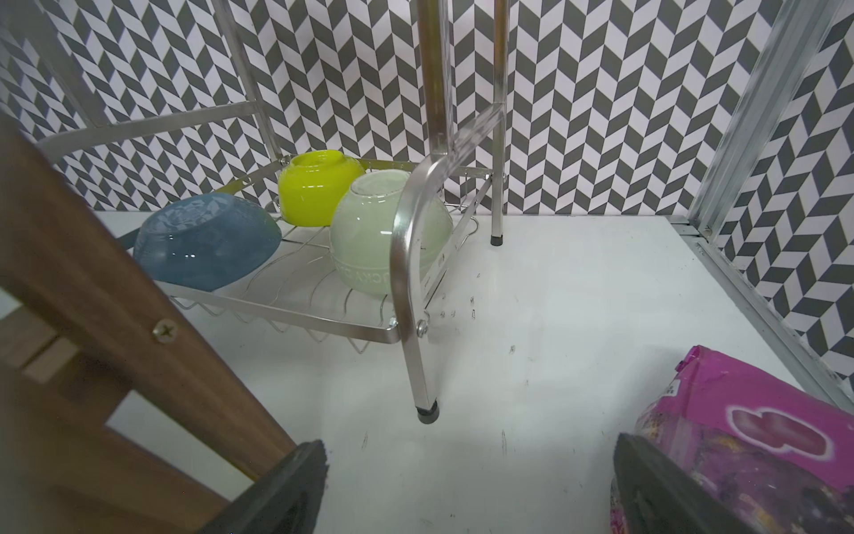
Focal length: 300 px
[INFO] left or right the purple packet located at (739, 438): Right.
[INFO] fingertip plane to the purple packet located at (739, 438): 1.6 inches.
